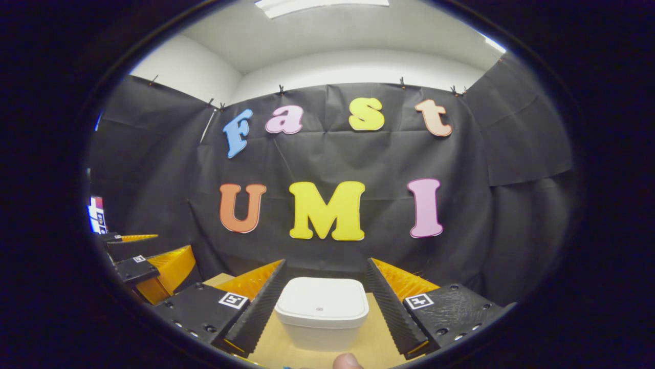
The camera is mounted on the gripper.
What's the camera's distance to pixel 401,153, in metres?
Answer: 0.688 m.
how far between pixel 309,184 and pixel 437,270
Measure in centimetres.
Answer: 78.5 cm.
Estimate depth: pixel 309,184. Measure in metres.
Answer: 0.749 m.
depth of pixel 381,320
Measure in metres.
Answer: 0.458 m.
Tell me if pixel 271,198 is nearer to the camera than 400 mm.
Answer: No.
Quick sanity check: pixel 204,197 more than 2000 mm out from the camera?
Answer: No.
